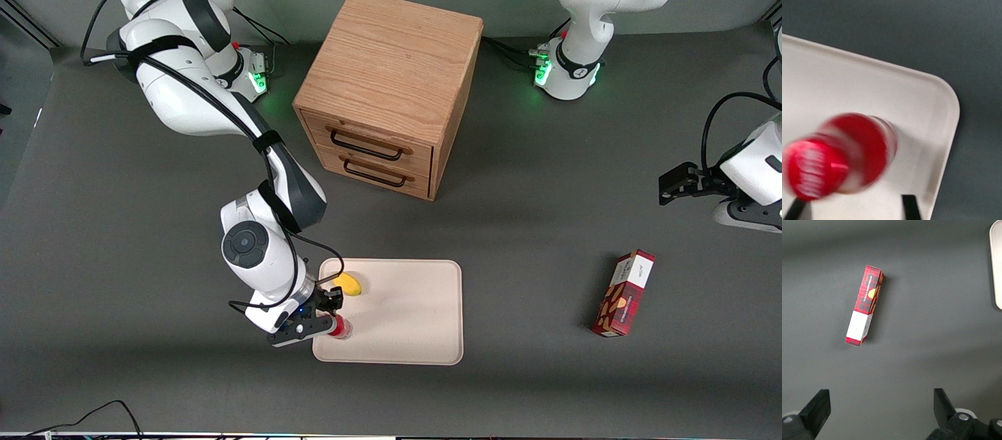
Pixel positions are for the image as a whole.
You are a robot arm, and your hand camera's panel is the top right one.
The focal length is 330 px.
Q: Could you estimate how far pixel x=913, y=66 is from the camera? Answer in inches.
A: about 12.3 inches
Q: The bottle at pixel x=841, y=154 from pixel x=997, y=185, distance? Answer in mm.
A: about 205 millimeters
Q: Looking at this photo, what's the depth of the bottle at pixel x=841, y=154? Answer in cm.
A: about 15.0 centimeters
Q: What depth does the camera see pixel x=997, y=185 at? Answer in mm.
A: about 308 millimeters
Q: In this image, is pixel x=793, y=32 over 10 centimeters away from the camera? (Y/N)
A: Y
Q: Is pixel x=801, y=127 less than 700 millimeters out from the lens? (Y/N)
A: Y
